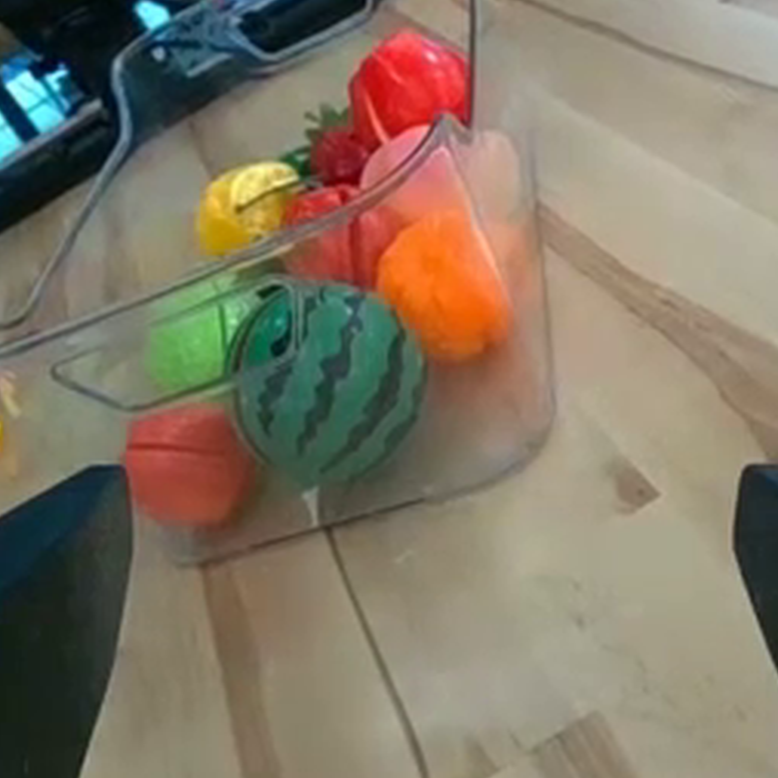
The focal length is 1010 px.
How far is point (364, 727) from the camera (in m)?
0.255
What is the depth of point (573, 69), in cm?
48.2
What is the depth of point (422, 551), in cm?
29.1
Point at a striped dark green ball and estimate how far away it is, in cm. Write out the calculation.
Position in the image: (321, 382)
Edges: (253, 310), (394, 451)
Size in the image = sqrt((394 - 253)**2 + (451 - 310)**2) = 199 px
Actual size ~ 5.9 cm
Depth = focal length * actual size / size in the image = 1010 * 5.9 / 199 = 29.9 cm
